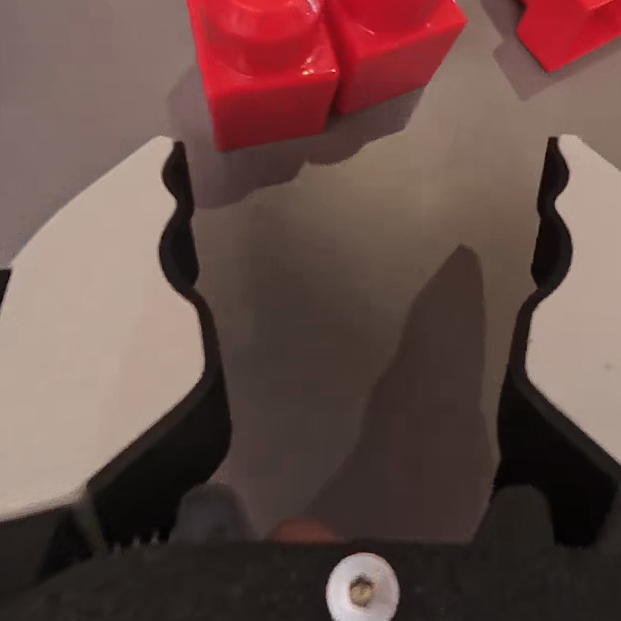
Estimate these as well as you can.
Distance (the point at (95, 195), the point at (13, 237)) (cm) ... 7
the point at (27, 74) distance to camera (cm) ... 17
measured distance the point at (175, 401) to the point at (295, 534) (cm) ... 10
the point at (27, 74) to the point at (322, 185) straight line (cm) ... 9
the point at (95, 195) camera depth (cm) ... 11
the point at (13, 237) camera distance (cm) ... 16
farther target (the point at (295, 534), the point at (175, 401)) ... point at (295, 534)
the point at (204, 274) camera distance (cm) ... 16
